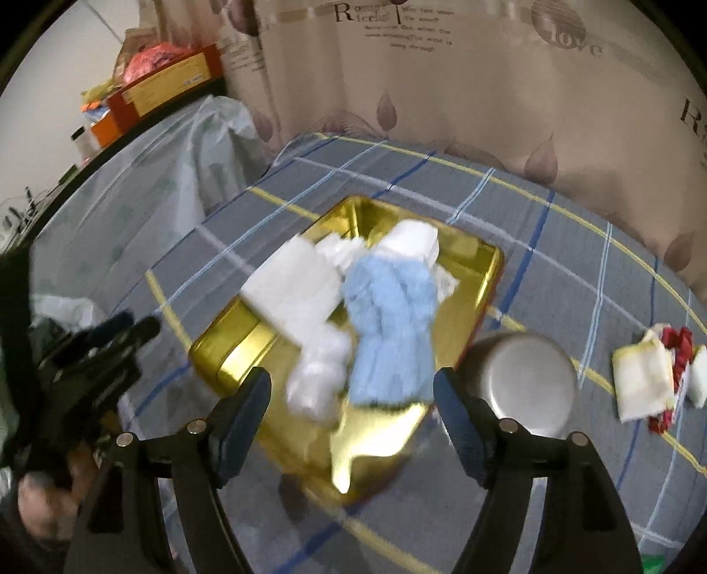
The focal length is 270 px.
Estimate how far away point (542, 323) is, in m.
0.216
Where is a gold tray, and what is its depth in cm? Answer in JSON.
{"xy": [344, 463], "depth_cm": 17.7}
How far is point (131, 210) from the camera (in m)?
0.545
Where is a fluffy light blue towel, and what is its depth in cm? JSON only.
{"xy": [389, 296], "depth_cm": 18.8}
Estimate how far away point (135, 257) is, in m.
0.613
